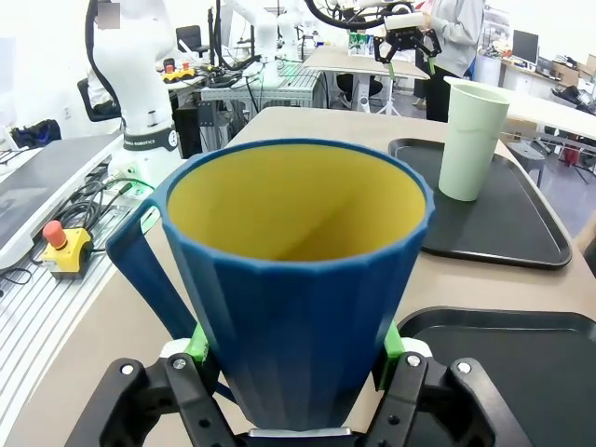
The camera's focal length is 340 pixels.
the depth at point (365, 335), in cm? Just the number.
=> 8.2
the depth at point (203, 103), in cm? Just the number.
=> 181.2
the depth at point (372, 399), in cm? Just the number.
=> 23.1
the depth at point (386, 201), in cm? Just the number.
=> 11.1
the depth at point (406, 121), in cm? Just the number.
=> 75.7
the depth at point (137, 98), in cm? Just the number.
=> 60.1
